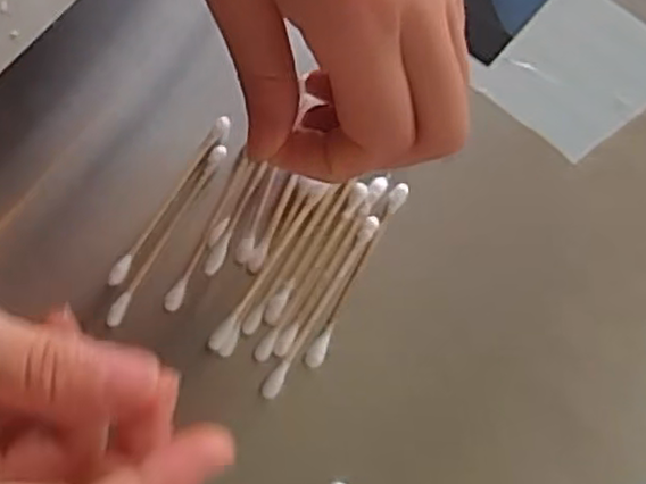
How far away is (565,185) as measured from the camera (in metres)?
0.30

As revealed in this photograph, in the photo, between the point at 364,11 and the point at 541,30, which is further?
the point at 541,30

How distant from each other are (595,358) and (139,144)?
0.17m

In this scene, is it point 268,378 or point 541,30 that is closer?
point 268,378

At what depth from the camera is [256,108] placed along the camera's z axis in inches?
9.73

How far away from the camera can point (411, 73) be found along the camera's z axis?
0.23 m

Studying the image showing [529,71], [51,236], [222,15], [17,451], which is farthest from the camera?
[529,71]

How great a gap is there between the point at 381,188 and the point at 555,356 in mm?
81

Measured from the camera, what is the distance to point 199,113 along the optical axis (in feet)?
0.92

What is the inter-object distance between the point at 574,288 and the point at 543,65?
85 millimetres

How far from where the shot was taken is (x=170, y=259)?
0.872 feet

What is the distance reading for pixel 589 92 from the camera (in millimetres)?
314

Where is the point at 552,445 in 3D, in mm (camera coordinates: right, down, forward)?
(72, 66, 279)

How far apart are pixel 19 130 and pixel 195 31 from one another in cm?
7.4

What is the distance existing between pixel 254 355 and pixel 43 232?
8.3cm

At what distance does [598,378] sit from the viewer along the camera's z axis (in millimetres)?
287

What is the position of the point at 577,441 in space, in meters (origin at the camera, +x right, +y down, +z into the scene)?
(0.080, 0.064, 0.280)

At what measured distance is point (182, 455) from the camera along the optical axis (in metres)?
0.19

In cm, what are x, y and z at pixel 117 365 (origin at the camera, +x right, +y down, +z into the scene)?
(-5.0, 3.0, 18.6)

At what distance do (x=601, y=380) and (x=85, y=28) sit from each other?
0.22 metres

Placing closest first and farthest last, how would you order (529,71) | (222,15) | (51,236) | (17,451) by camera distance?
(17,451)
(222,15)
(51,236)
(529,71)

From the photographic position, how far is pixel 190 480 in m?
0.18
